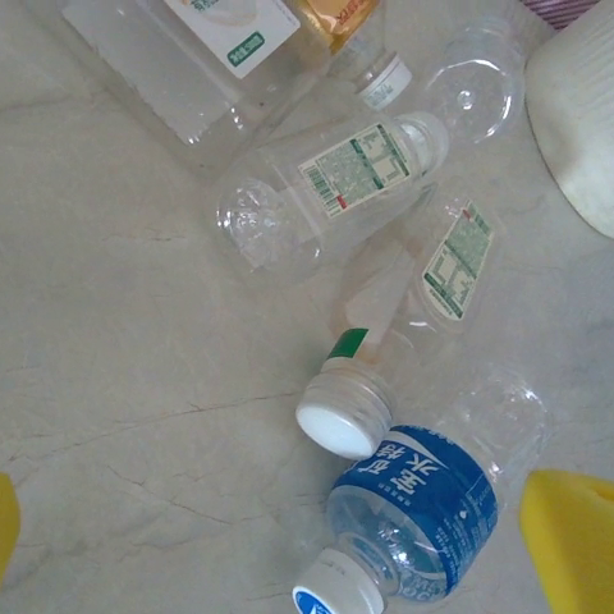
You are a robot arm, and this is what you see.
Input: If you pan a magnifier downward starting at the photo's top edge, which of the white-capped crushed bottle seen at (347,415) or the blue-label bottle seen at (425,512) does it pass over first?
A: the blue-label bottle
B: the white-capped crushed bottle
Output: B
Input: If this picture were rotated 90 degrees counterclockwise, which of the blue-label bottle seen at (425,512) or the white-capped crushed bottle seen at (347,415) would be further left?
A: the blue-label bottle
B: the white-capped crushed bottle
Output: B
